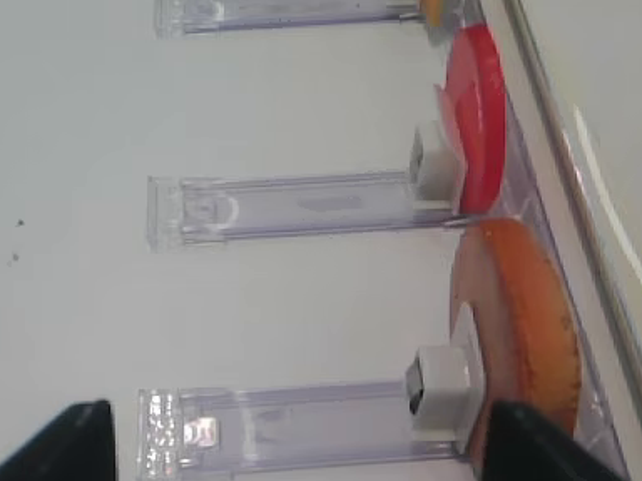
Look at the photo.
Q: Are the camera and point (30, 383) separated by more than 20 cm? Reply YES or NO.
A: YES
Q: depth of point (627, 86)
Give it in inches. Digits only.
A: 17.1
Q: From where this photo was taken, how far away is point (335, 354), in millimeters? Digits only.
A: 355
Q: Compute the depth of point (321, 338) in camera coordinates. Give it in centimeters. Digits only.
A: 36.0
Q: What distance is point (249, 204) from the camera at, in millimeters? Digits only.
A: 405
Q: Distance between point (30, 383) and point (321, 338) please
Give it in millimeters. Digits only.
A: 128
